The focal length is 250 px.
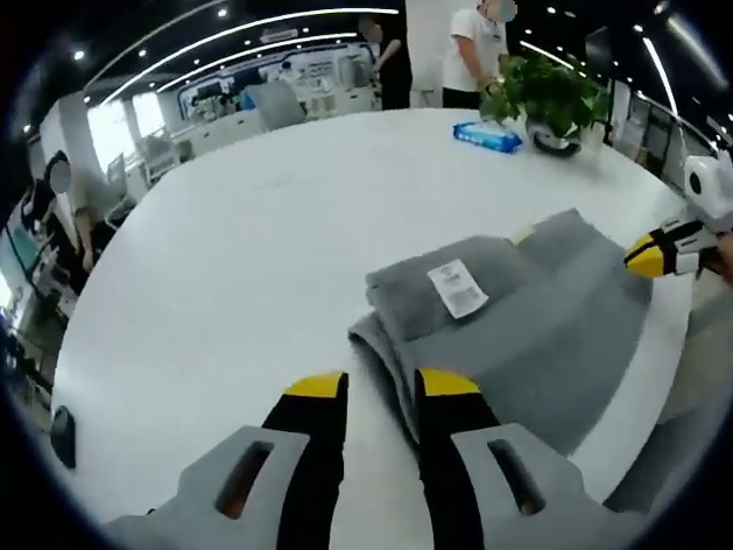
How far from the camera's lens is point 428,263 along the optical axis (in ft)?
0.613

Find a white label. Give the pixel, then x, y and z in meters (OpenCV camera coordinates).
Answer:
(458, 287), at (0.068, 0.009, 0.175)

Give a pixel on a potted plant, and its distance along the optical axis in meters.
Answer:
[550, 94], 0.353 meters

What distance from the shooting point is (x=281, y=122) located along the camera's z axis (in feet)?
4.261

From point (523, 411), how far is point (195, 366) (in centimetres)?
25.0

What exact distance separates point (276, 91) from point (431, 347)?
181.5 cm

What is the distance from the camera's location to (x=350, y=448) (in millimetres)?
126

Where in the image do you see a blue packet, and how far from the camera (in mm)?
(487, 136), 481 mm

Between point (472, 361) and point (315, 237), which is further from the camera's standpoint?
point (315, 237)

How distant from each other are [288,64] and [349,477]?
588.5cm

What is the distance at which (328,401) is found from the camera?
0.275ft

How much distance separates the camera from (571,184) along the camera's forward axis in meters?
0.357

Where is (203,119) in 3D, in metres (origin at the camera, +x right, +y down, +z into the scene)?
(-3.462, -3.191, 3.548)

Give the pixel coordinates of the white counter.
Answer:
(226,263)

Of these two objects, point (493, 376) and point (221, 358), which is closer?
point (493, 376)

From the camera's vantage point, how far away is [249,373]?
16.4 cm

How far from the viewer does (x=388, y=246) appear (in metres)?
0.253

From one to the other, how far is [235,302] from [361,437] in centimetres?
16.6

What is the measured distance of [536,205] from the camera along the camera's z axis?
0.296 m

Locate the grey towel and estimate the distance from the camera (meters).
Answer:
(517, 322), 0.151 meters

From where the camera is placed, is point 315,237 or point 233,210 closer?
point 315,237

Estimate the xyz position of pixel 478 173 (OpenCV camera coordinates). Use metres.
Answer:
(0.196, -0.179, 0.377)
